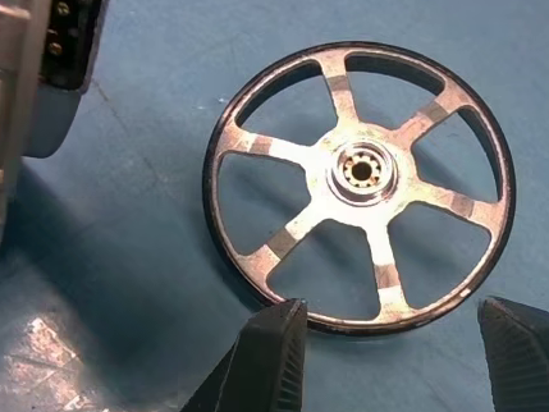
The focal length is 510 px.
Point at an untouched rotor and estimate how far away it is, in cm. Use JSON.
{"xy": [362, 181], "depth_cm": 14.2}
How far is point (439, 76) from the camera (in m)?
0.14
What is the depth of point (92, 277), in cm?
14.4
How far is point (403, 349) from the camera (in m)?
0.16
